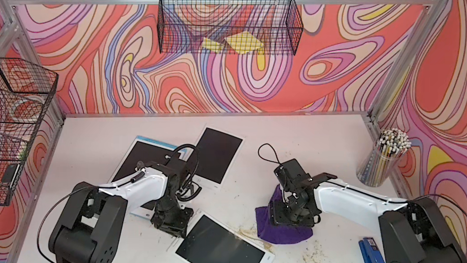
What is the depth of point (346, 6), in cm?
97.0
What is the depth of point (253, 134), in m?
1.169
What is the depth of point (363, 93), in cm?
121.1
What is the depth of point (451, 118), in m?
0.884
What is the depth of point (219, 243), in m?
0.922
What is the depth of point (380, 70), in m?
1.131
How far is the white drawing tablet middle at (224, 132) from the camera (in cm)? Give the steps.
Edge pixels: (205, 125), (244, 138)
Actual span ≈ 14.5 cm
Span in the image = √((244 - 205)² + (138 - 125)²) = 41 px
Focal length ≈ 330 px
Distance from the camera = focal length × actual span / span in the image = 330 × 14.5 / 41 = 116.7 cm
